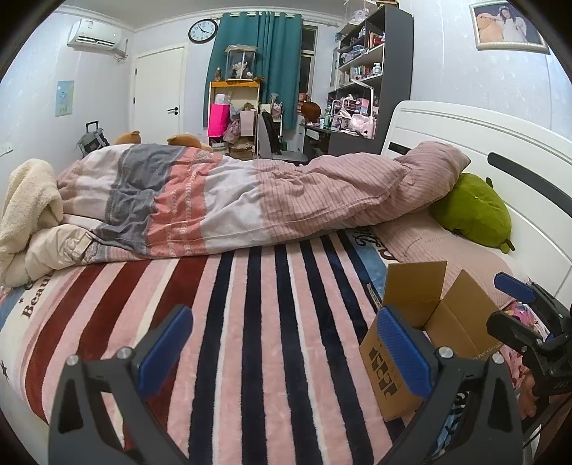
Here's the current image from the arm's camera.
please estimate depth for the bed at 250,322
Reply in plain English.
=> The scene depth at the bed at 250,322 is 38.1cm.
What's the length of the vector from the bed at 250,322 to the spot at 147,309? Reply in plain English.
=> A straight line from the bed at 250,322 to the spot at 147,309 would be 21.1cm long.
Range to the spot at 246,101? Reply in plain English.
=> The picture puts the spot at 246,101 at a depth of 234.6cm.
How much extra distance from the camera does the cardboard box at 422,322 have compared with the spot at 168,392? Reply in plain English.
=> How much farther the cardboard box at 422,322 is than the spot at 168,392 from the camera: 9.6cm.
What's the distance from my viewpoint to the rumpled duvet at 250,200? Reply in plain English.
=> In this image, the depth of the rumpled duvet at 250,200 is roughly 56.6cm.
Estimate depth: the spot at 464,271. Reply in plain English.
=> From the lens, the spot at 464,271 is about 26.6cm away.
